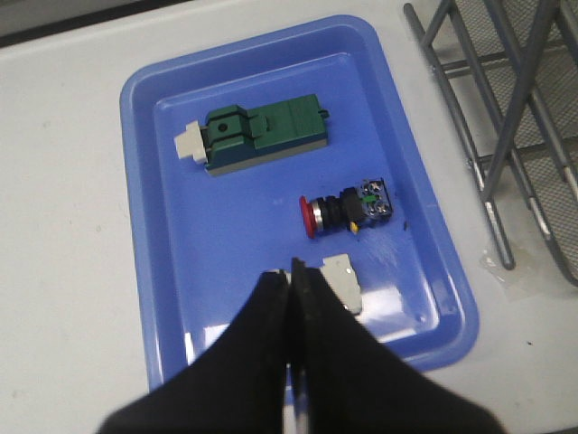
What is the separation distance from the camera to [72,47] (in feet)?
1.669

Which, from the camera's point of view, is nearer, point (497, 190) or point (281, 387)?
point (281, 387)

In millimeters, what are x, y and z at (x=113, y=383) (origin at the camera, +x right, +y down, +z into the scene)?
(-151, 160, 382)

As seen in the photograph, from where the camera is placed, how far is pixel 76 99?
48.4cm

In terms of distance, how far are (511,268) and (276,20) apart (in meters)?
0.339

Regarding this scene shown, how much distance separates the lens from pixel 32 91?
0.495 meters

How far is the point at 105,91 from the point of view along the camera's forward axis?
19.00 inches

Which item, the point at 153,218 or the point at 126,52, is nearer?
the point at 153,218

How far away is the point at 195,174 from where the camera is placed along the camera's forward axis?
434 millimetres

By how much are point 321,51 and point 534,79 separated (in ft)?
0.763

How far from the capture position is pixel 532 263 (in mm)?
371

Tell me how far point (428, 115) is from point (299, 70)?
137 millimetres

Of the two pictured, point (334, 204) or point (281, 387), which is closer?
point (281, 387)

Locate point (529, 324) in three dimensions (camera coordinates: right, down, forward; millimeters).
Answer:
(191, 101, 356)

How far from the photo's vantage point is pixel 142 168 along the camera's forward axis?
41.9 centimetres

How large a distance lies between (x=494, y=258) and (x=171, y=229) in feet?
0.946

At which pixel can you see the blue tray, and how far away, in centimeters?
(145, 227), 39.6 centimeters

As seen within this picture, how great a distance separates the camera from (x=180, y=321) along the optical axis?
1.269 feet
